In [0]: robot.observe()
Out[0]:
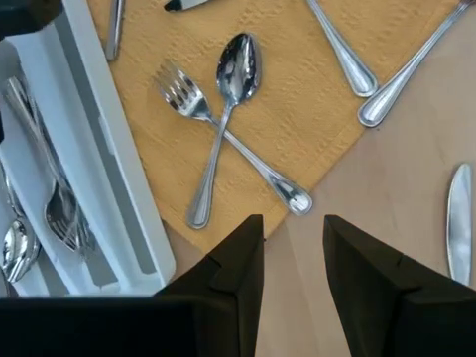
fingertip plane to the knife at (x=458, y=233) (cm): 13.7
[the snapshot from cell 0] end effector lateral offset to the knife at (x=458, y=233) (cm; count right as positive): +15.2
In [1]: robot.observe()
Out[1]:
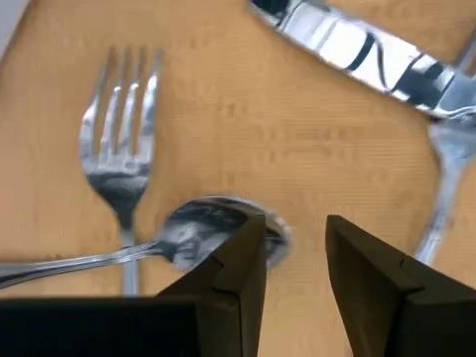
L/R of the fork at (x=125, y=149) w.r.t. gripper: left
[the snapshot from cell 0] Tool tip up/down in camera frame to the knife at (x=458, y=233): down
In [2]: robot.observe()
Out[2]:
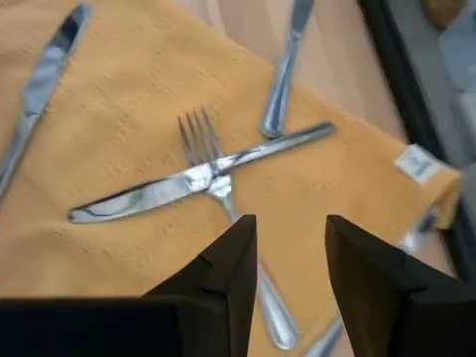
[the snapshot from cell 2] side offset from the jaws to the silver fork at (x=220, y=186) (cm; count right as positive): -4.4
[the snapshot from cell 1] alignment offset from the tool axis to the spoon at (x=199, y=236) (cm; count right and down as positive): (-3.8, +1.9)
